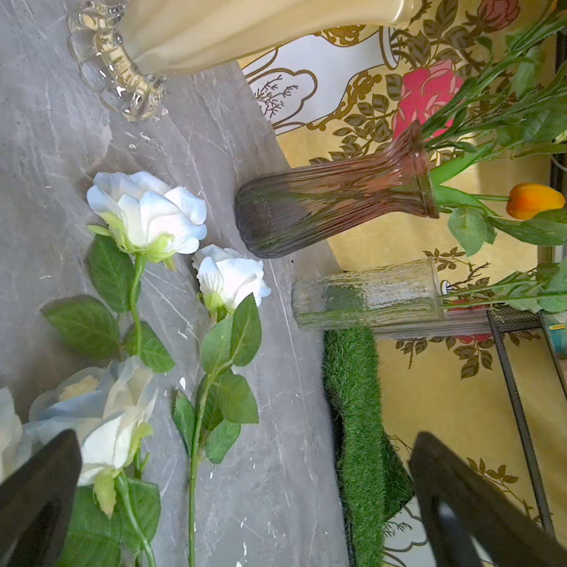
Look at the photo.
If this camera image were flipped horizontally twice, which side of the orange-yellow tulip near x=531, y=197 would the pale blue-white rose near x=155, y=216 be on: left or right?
left
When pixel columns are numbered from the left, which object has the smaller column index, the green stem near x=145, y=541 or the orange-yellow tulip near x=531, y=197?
the green stem
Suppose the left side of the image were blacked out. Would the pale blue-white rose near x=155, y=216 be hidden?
yes
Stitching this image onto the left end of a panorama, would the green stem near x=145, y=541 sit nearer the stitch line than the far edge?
no
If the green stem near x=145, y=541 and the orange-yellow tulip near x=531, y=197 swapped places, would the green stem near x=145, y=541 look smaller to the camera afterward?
yes
